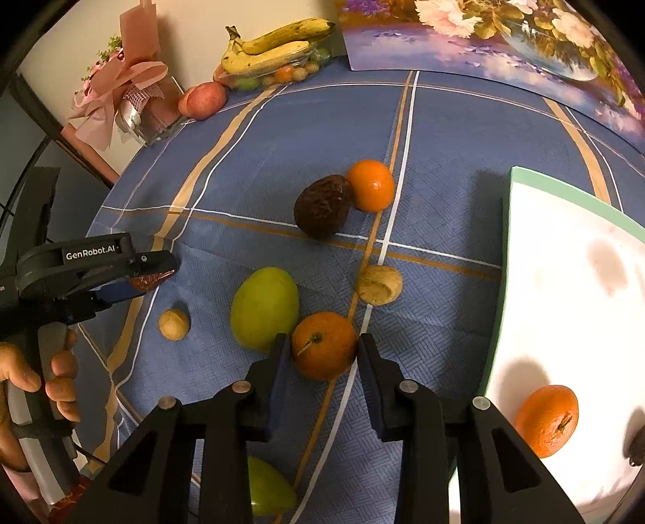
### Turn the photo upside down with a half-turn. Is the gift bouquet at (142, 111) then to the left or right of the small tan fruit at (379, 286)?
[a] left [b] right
[b] right

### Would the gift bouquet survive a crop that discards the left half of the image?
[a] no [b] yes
[a] no

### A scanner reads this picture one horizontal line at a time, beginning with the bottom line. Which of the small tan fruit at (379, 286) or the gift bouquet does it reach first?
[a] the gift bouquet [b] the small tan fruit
[b] the small tan fruit

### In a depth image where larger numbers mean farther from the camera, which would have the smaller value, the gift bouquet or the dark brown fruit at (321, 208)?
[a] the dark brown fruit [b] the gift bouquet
[a] the dark brown fruit

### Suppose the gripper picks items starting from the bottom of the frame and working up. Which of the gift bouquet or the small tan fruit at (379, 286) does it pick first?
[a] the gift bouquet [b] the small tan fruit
[b] the small tan fruit

